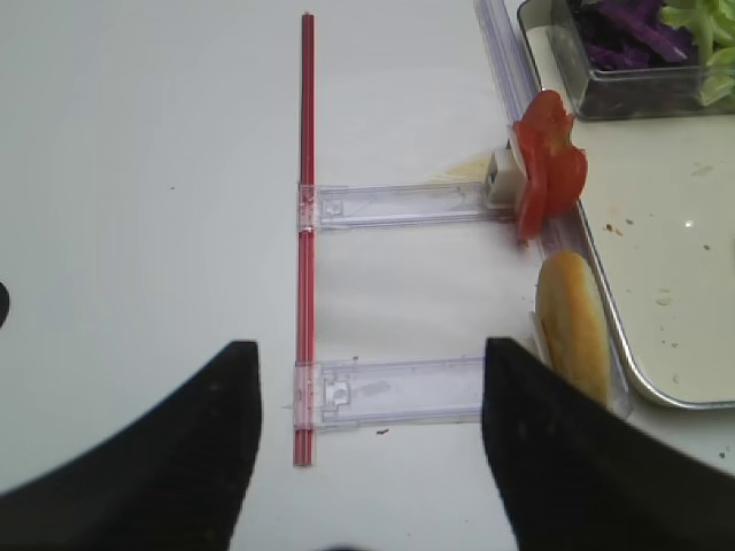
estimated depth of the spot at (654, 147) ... 42.6cm
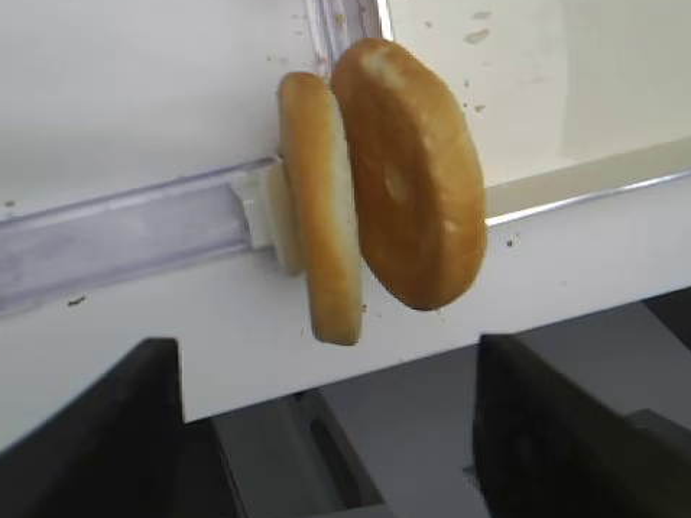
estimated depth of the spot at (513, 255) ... 32.1cm
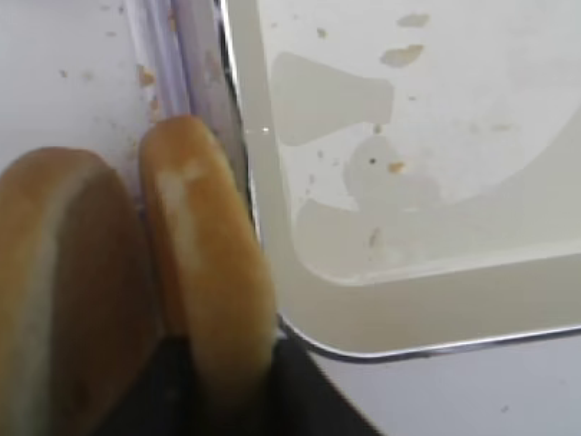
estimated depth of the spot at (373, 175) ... 19.5cm
